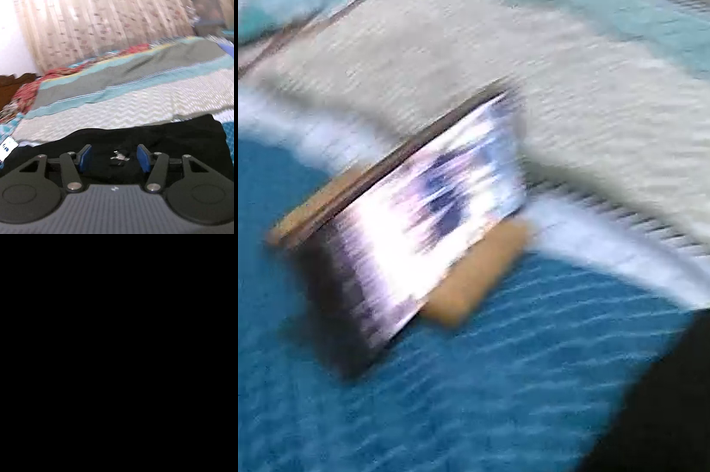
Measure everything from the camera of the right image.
| the point at x=709, y=103 distance to camera | 495 mm. |
| range to the small stand seen at x=477, y=275 | 306 mm. |
| the point at x=249, y=375 z distance from camera | 269 mm. |
| dist the small stand seen at x=477, y=275 to the point at x=566, y=168 | 104 mm. |
| the point at x=513, y=246 distance to camera | 325 mm. |
| the point at x=556, y=468 compared to the point at x=396, y=3, nearer | The point at x=556, y=468. |
